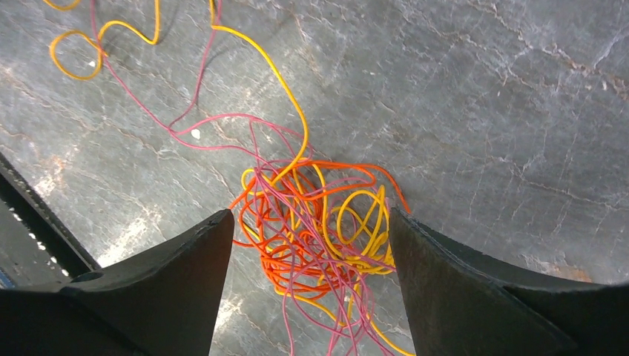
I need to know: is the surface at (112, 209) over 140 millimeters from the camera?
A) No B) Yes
B
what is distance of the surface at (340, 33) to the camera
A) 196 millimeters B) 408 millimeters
A
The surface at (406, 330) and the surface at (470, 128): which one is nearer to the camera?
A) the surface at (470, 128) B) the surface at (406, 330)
A
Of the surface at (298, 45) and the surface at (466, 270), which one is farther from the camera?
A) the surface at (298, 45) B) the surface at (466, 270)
A
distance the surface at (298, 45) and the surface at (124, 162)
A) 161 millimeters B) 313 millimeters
A
